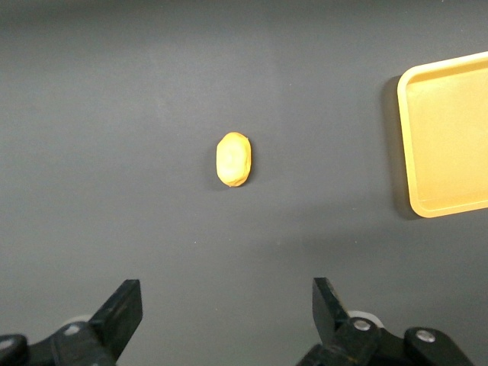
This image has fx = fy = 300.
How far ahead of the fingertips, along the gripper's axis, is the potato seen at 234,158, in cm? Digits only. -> 34.1
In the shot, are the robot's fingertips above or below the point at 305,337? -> Above.
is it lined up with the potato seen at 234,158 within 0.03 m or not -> No.
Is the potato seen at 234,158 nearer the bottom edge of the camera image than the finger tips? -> No.
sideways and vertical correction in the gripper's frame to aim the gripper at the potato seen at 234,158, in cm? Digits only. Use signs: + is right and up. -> [-1.0, 7.8]
